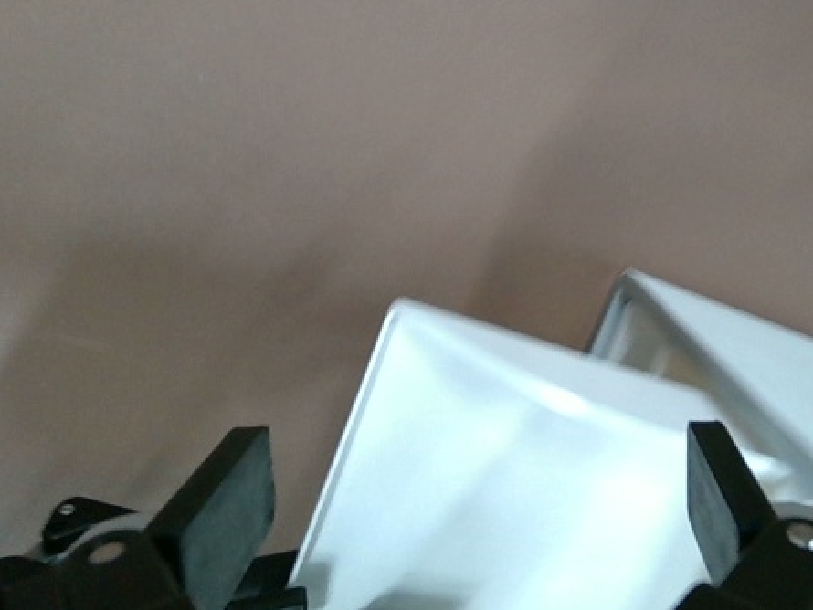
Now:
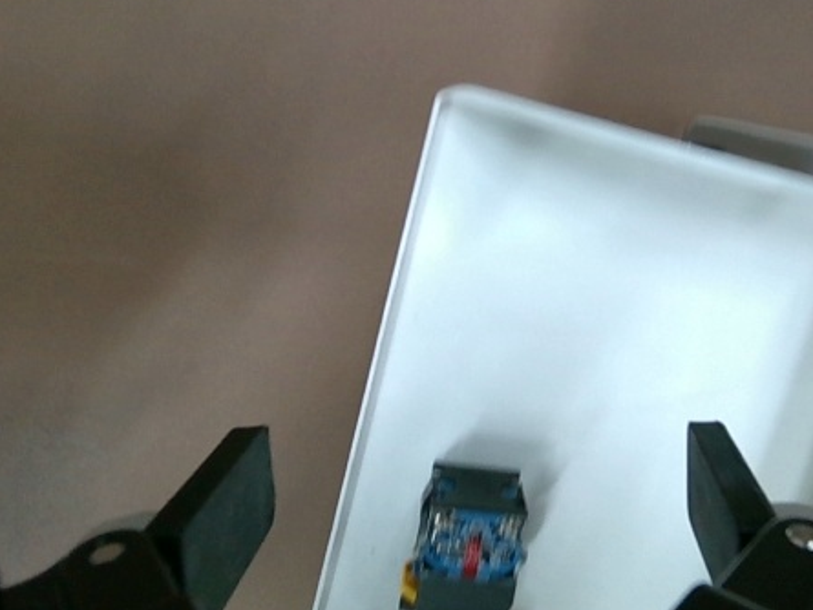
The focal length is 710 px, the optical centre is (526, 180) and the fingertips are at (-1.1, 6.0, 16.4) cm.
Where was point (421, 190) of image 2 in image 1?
[368, 383]
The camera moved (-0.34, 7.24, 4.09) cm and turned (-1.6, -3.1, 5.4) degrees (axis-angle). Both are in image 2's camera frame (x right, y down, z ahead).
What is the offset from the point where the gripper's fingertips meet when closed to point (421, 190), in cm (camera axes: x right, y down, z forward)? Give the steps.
Same point in image 1: (368, 383)
Lens distortion: small
Without the rotation = (368, 383) rotated by (1.6, 3.1, -5.4) degrees = (427, 372)
Shift in y = 372 - 190 = 182 px
Pixels from centre = 372 - 180 = 192 px
Depth = (focal length · move down - pixels from centre · move ahead) / shift = (710 · 7.24 - 192 · 4.09) / 182 = (5140.4 - 785.28) / 182 = 4355.12 / 182 = 23.9 cm
Right of the camera = (x - centre x) · depth / focal length = (421 - 526) · 23.9 / 710 = -3.5 cm
Down from the camera = (y - centre y) · depth / focal length = (190 - 180) · 23.9 / 710 = 0.3 cm
Offset = (right, down, depth) - fingertips = (-3.5, 0.3, 23.9) - (-1.1, 6.0, 16.4) = (-2.4, -5.7, 7.5) cm
Between the fingers? no
